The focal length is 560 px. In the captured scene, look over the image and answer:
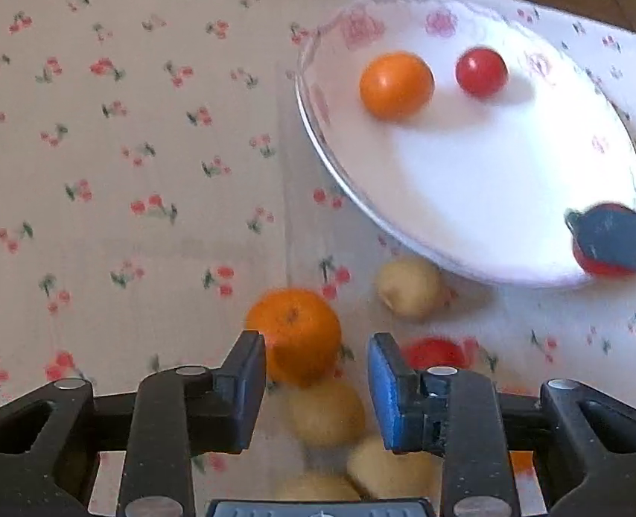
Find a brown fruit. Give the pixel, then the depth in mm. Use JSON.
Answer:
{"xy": [409, 285], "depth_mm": 213}

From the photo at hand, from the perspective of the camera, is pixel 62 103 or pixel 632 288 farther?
pixel 632 288

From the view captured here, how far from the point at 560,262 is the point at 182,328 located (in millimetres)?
165

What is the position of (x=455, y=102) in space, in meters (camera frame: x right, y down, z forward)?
(0.075, -0.085, 0.291)

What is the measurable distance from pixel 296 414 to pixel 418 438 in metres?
0.084

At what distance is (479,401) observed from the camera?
0.305 ft

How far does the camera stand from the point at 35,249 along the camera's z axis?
20.2 centimetres

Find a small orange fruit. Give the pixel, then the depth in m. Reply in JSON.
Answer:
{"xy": [395, 83], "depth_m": 0.253}

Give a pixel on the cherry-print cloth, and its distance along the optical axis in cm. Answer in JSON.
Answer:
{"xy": [24, 160], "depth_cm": 21.9}

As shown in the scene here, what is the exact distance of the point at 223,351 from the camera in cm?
20.5

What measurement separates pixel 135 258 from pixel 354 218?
0.097 metres

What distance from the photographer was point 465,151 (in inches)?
10.89

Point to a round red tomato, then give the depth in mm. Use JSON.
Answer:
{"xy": [480, 71], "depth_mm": 281}

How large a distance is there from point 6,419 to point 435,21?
0.978 feet

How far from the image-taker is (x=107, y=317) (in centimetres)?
19.8

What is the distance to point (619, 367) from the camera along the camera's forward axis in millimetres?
242

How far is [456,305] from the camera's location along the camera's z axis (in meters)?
0.237

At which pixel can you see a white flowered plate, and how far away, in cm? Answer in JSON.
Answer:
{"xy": [510, 191], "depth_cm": 27.0}

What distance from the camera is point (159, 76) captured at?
26.3cm

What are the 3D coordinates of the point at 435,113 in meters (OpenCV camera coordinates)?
(0.062, -0.076, 0.283)

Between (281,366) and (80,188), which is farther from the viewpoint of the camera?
(80,188)
